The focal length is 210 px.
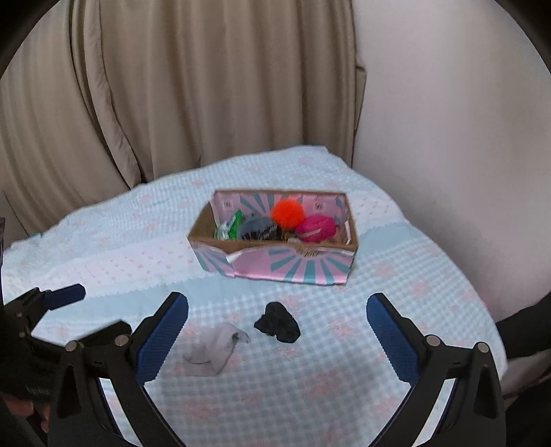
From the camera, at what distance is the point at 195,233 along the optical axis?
405 mm

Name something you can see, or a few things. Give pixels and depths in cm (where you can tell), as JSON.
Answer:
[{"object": "light blue checked cover", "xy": [425, 306], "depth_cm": 32.1}, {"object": "white wall", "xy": [448, 120]}, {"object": "crumpled grey cloth", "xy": [214, 347], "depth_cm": 30.8}, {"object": "orange pom-pom", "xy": [287, 212], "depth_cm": 44.8}, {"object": "pink soft ball", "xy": [316, 229], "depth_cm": 39.8}, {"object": "black scrunchie", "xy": [277, 322], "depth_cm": 31.7}]

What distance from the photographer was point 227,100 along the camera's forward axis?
727 mm

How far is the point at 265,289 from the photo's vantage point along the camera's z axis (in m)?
0.402

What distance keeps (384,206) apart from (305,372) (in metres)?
0.496

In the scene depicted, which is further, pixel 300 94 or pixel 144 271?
pixel 300 94

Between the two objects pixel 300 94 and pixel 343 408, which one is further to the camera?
pixel 300 94

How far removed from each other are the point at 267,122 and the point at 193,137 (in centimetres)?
33.9

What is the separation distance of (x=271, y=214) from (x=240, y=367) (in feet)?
1.039

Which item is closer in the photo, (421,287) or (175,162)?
(421,287)

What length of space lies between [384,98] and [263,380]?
932mm

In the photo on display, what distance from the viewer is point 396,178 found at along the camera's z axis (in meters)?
0.707

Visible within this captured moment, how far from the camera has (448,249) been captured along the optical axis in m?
0.516

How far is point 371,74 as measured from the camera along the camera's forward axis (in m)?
0.605

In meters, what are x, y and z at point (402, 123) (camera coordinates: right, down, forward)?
(0.457, -0.400, 0.576)

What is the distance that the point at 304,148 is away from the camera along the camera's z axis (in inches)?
31.40

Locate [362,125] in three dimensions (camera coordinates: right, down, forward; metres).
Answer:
(0.395, -0.493, 0.799)

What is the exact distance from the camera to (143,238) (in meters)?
0.539
